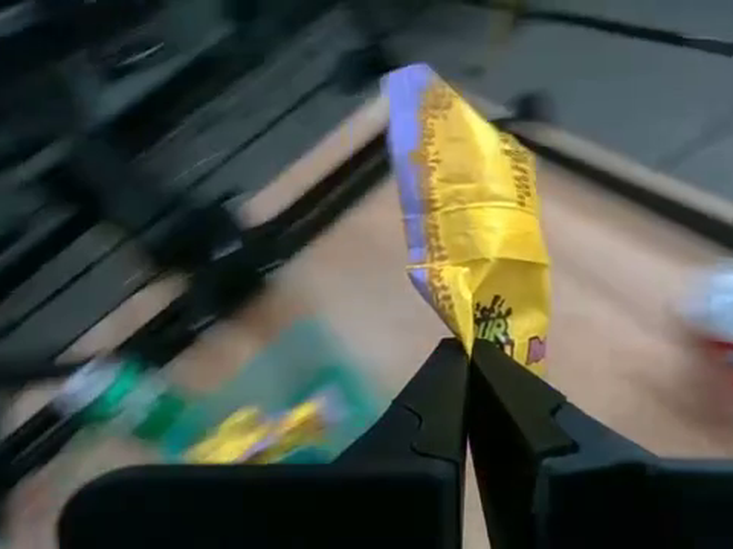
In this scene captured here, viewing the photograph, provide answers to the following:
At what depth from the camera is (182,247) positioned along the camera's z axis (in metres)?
0.571

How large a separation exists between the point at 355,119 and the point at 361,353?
438mm

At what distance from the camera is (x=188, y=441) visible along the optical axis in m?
0.484

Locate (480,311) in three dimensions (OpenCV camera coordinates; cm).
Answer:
(2.5, 0.8, 10.6)

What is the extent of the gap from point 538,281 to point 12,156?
1.075 metres

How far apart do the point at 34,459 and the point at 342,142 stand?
1.891 ft

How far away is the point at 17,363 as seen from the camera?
0.587 m

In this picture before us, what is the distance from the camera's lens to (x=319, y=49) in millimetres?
3292

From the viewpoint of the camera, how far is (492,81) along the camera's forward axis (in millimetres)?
2262

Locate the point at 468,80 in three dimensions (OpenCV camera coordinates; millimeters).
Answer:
(496, -946, 2360)

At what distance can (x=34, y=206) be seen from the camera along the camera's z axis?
99.2 cm

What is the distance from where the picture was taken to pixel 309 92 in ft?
9.808

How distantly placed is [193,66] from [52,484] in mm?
702

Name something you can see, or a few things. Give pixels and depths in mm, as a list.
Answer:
- yellow packet (477, 229): 108 mm

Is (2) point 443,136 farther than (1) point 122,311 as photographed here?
No

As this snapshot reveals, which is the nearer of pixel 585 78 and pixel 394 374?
pixel 394 374

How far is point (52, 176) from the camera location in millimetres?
921

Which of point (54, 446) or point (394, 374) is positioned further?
point (54, 446)
